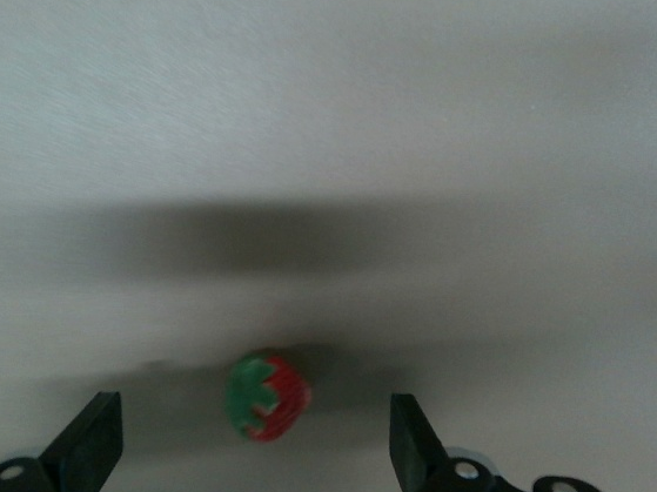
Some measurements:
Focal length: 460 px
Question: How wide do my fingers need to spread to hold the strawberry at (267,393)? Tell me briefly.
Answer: The strawberry at (267,393) is roughly 0.030 metres across.

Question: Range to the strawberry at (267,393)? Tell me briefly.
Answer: The strawberry at (267,393) appears at a camera distance of 0.166 metres.

